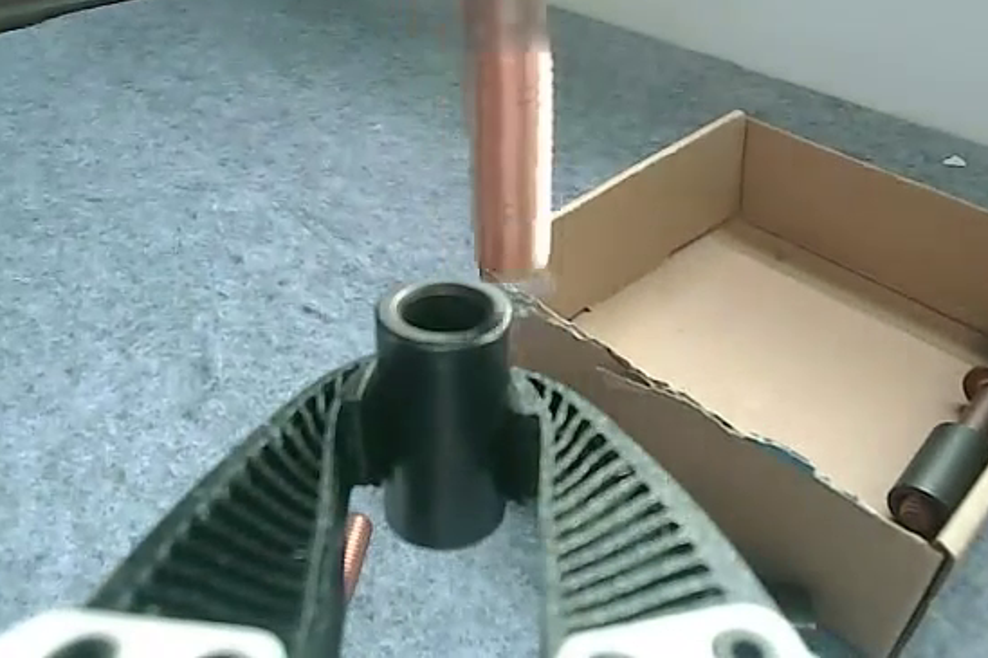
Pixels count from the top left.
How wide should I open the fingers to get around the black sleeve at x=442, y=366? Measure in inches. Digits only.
0.8
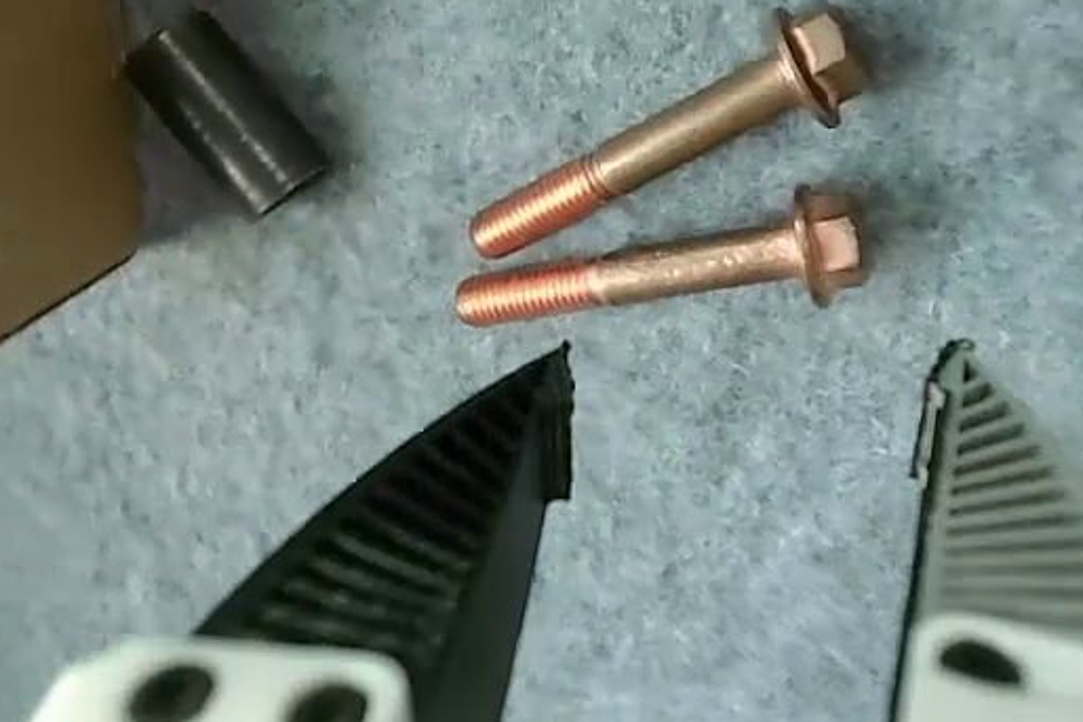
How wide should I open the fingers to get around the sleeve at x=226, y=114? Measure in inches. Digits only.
0.7
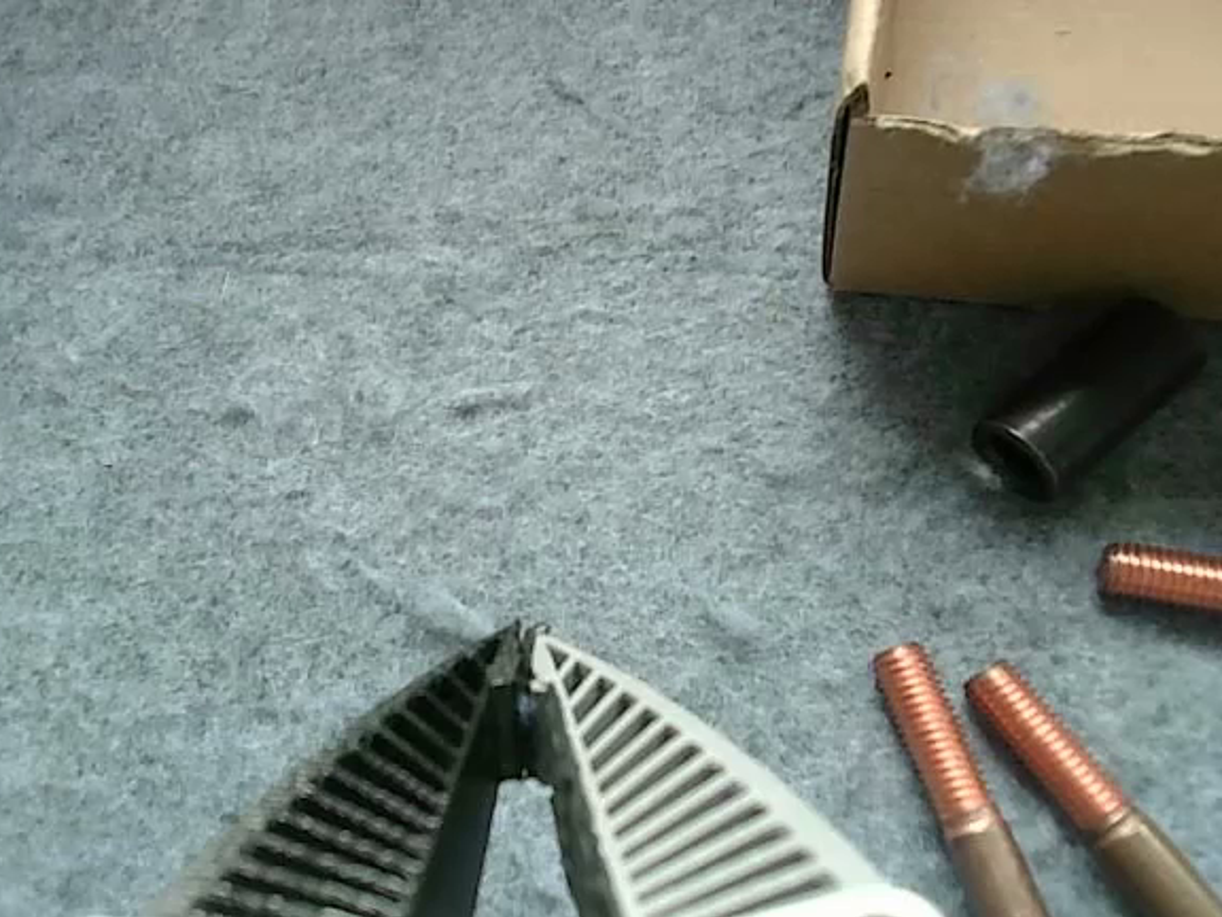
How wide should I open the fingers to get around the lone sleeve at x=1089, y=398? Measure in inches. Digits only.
0.7
